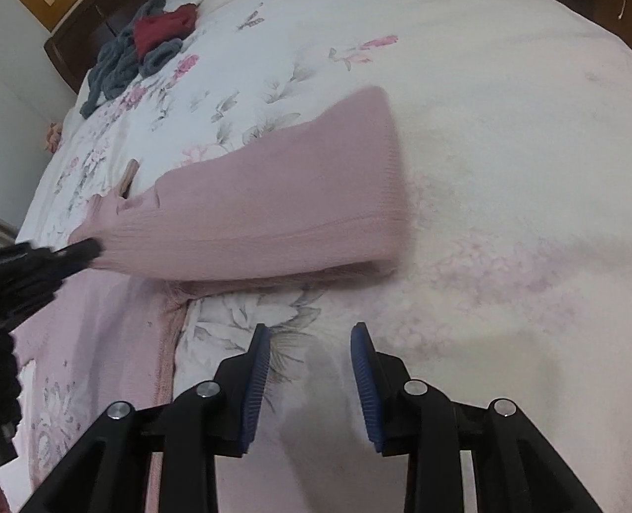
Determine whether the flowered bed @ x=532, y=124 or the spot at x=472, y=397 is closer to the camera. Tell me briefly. The nearer one is the spot at x=472, y=397.
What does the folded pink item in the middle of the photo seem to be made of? Knitted fabric
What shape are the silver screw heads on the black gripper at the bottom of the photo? Round
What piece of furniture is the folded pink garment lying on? Bed
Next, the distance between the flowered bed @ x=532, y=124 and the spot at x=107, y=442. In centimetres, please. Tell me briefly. Just about 25.9 centimetres.
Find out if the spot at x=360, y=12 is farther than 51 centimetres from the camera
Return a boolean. false
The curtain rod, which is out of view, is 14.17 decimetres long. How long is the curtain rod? 14.17 decimetres
